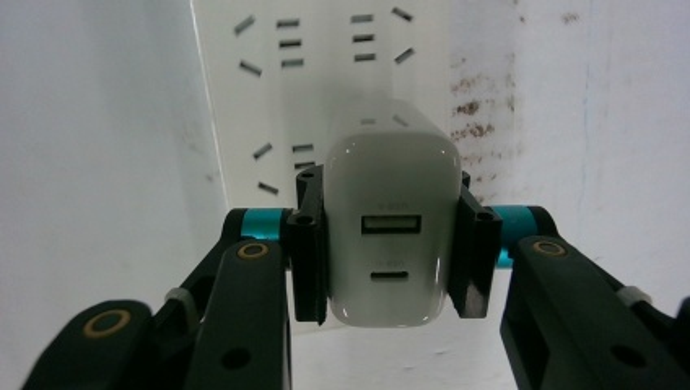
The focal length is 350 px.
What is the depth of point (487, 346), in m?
0.192
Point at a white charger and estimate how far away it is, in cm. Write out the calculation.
Position in the image: (391, 166)
Opposite edges: (326, 212), (454, 212)
Span in pixels = 454 - 326 = 128 px
Actual span ≈ 3.3 cm
Depth = focal length · actual span / span in pixels = 350 · 3.3 / 128 = 9.0 cm
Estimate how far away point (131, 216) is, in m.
0.152
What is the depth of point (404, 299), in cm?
9.7
